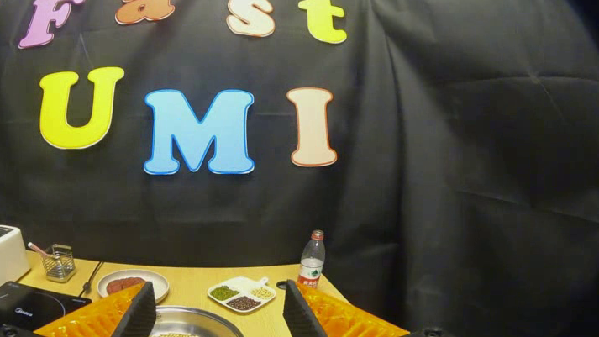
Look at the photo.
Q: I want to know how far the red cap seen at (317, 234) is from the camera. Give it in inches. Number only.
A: 27.1
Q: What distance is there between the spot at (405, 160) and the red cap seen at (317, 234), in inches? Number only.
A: 20.0
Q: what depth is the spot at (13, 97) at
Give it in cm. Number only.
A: 51.6
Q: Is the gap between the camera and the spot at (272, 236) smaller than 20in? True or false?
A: false
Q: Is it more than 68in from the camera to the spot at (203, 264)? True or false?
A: false
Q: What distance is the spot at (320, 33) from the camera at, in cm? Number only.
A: 101.6
